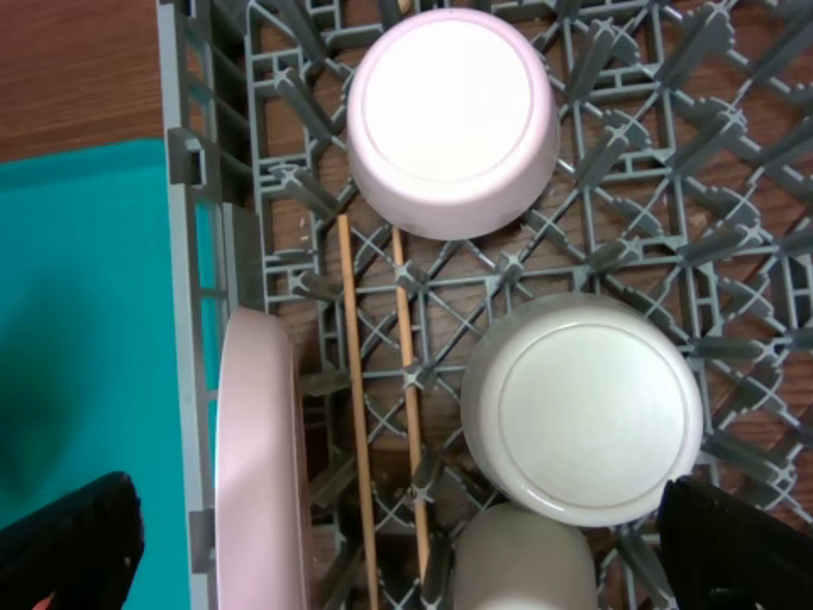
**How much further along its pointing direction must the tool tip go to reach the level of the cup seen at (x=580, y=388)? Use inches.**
5.3 in.

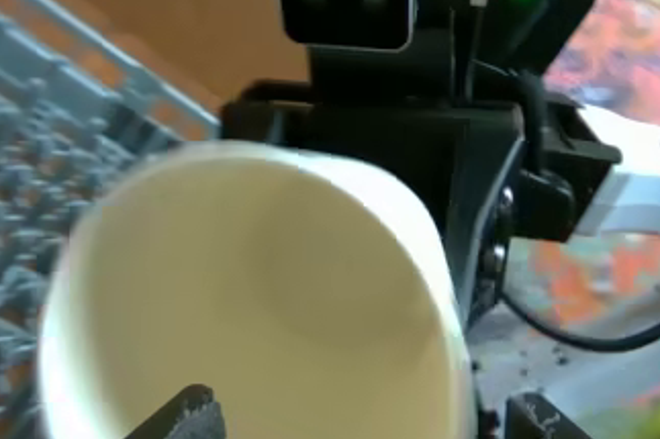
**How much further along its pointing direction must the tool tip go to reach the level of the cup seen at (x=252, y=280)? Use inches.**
1.0 in.

